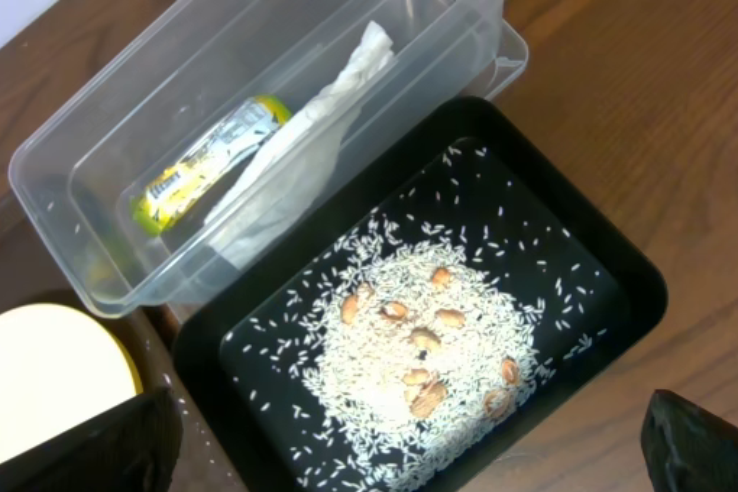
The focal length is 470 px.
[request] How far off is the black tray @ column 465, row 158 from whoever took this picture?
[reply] 34 centimetres
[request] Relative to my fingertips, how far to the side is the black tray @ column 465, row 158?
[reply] right: 4 centimetres
